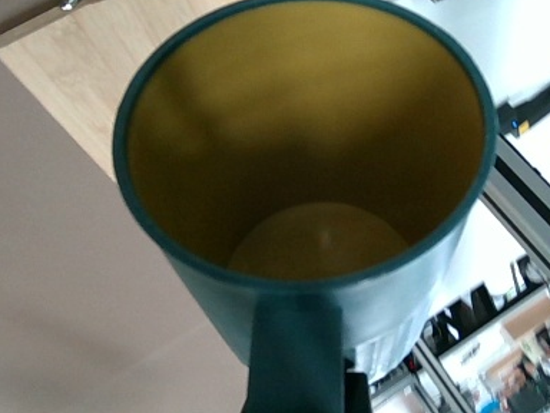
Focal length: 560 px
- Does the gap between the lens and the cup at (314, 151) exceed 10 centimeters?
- yes
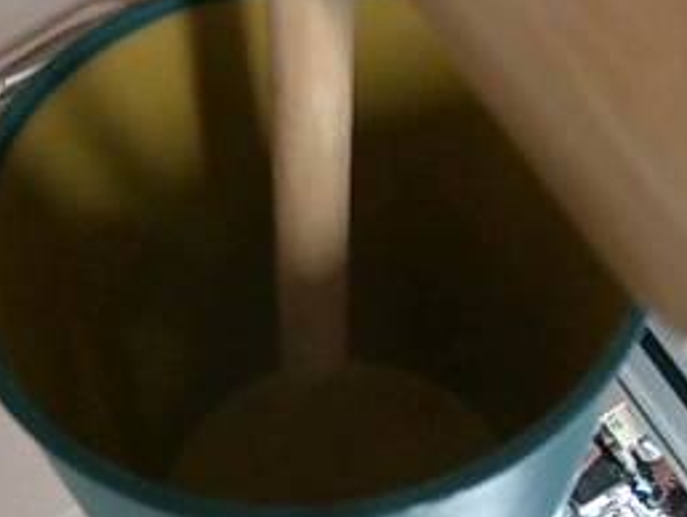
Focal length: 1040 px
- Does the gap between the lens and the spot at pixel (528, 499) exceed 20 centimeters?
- no
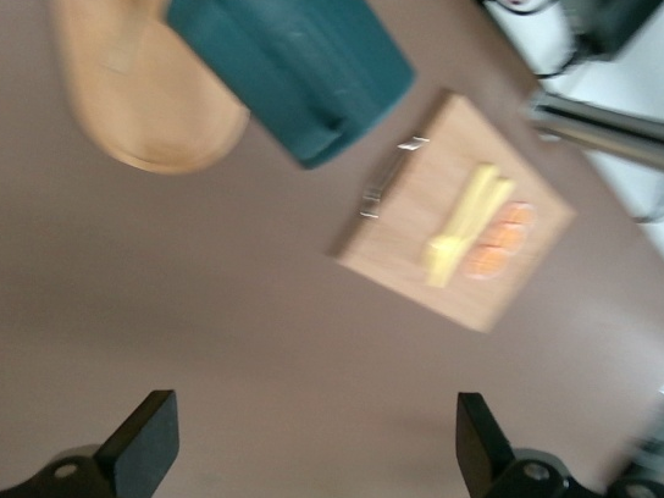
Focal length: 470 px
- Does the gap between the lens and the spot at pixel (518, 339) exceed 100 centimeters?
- no
